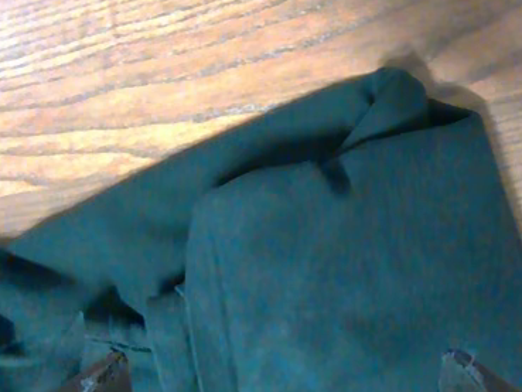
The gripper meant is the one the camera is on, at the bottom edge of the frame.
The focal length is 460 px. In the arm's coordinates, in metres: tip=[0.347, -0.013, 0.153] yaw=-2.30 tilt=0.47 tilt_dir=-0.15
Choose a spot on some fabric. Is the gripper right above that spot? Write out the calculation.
Fabric: pixel (344, 293)
Where the gripper would land: (361, 277)
Gap right in the image ≈ -0.008 m
Gap up in the image ≈ -0.009 m
Image right, in the arm's axes = (cos(yaw), sin(yaw)) = (cos(-2.30), sin(-2.30)) = (-0.666, -0.746)
Image up, in the arm's axes = (-sin(yaw), cos(yaw)) = (0.746, -0.666)
Move = gap right × image right + gap up × image up = -0.008 × (-0.666, -0.746) + (-0.009) × (0.746, -0.666) = (-0.001, 0.012) m
Target = tip + move = (0.347, -0.013) + (-0.001, 0.012) = (0.346, -0.001) m
Distance to move = √((-0.001)² + 0.012²) = 0.012 m
Lined up (within 0.02 m)? 0.012 < 0.02, so yes
